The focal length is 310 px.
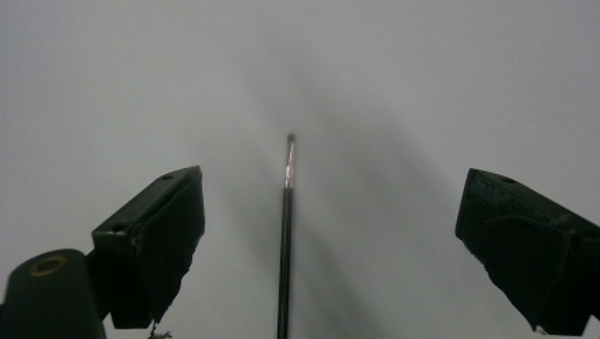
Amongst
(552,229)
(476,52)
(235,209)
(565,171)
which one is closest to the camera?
(552,229)

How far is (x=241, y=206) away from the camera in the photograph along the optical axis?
185 millimetres

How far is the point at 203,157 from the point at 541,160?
227mm

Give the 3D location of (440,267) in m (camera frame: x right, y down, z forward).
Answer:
(0.085, 0.060, 0.185)

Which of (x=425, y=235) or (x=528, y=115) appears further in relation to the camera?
(x=528, y=115)

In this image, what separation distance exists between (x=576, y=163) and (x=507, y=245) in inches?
7.77

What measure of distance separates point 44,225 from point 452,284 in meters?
0.239

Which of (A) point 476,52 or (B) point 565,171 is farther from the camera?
(A) point 476,52

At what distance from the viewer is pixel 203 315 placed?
16.8 centimetres

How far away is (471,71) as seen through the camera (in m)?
0.225

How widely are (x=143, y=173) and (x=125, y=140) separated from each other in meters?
0.025

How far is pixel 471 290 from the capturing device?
183 millimetres

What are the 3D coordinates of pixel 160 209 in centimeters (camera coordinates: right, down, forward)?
(-3.2, 0.9, 7.1)

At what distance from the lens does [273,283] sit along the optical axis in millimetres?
175

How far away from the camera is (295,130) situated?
20.1 centimetres

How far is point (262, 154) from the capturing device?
0.195 meters

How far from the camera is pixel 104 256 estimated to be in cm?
6.2

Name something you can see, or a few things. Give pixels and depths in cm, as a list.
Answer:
- brush [285, 233]: 18.2 cm
